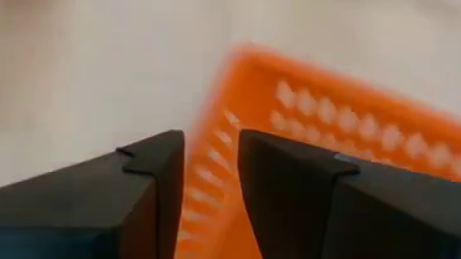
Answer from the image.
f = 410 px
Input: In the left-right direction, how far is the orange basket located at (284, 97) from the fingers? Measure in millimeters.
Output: 40 millimeters right
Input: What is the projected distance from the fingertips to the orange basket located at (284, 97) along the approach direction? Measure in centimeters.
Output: around 8 centimeters
